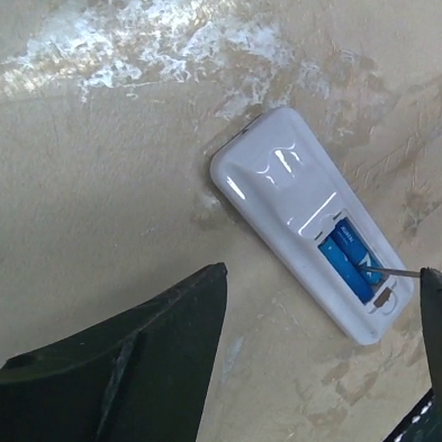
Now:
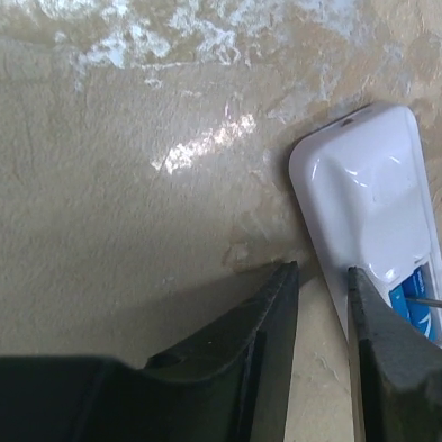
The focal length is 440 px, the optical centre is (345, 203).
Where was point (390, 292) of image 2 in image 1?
[320, 246]
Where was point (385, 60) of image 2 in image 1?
[304, 72]
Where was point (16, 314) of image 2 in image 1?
[49, 246]
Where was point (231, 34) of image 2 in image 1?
[182, 62]
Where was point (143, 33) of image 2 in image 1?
[123, 65]
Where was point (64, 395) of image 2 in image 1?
on the gripper
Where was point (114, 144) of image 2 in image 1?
[108, 135]
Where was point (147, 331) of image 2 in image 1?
[138, 267]
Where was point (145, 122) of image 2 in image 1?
[128, 120]
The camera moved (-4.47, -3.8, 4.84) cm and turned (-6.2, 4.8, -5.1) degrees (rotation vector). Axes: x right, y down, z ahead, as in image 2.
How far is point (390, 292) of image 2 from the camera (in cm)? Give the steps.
Same point in image 1: (320, 246)
Lens distortion: small
Without the rotation = (320, 246) rotated by (6.2, -4.8, 5.1) degrees = (281, 194)
Shift in x = 281 - 390 = -109 px
Pixels from centre = 281 - 345 = -64 px
Depth = (focal length * move right - pixels from centre * move ahead) / shift = (440 * (-4.47) - (-64) * 4.84) / (-109) = (-1966.8 - (-309.76)) / (-109) = -1657.04 / (-109) = 15.2 cm
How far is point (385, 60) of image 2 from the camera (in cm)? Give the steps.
Same point in image 1: (304, 72)
Lens distortion: small
Without the rotation = (304, 72) rotated by (6.2, -4.8, 5.1) degrees = (279, 12)
Shift in x = 279 - 385 = -106 px
Pixels from centre = 279 - 345 = -66 px
Depth = (focal length * move right - pixels from centre * move ahead) / shift = (440 * (-4.47) - (-66) * 4.84) / (-106) = (-1966.8 - (-319.44)) / (-106) = -1647.36 / (-106) = 15.5 cm
